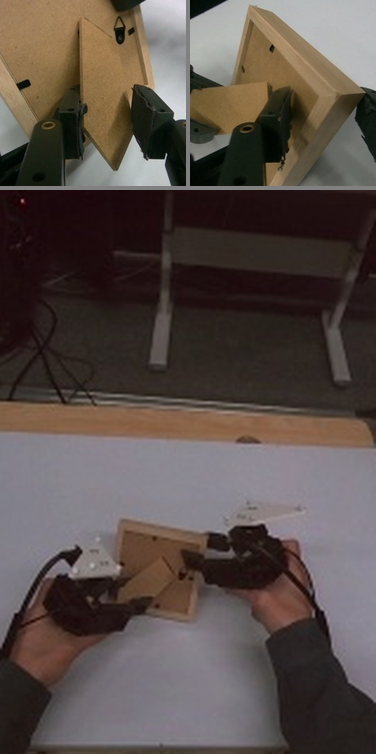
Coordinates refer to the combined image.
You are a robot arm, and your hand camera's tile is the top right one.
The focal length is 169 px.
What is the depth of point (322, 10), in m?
0.32
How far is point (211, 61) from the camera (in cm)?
28.6
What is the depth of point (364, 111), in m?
0.09
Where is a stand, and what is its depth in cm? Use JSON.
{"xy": [228, 105], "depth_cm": 13.1}
